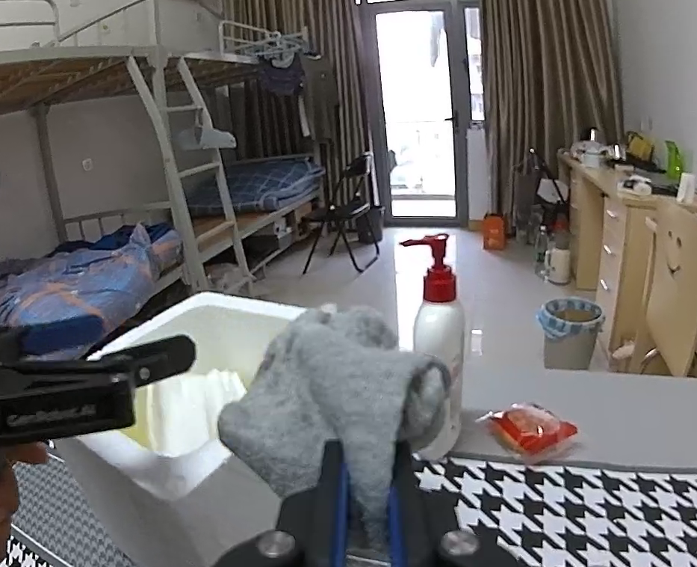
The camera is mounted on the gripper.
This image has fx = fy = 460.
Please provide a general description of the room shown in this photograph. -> The photograph shows a dormitory-style room with metal bunk beds on the left and wooden desks along the right wall. A glazed door flanked by long brown curtains stands at the far end, and a black folding chair is positioned near the beds. In the foreground, a gripper is working above a table.
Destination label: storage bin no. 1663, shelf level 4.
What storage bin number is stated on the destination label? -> Bin no. 1663
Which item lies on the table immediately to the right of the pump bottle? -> A small red packet
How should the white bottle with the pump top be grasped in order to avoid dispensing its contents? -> By its body, without pressing the pump
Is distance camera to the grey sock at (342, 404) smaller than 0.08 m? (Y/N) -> N
